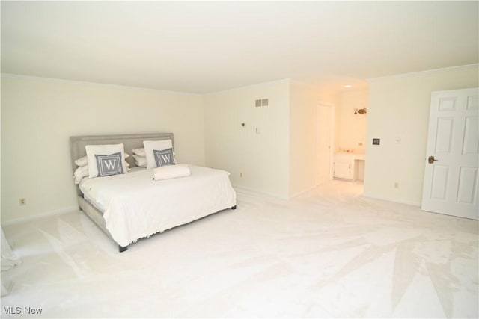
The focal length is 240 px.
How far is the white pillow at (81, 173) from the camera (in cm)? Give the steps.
Edges: (78, 166), (78, 183)
True size ~ 27.9 cm
Apparent size = 183 - 166 = 17 px
Depth = focal length * true size / apparent size = 240 * 27.9 / 17 = 393.9 cm
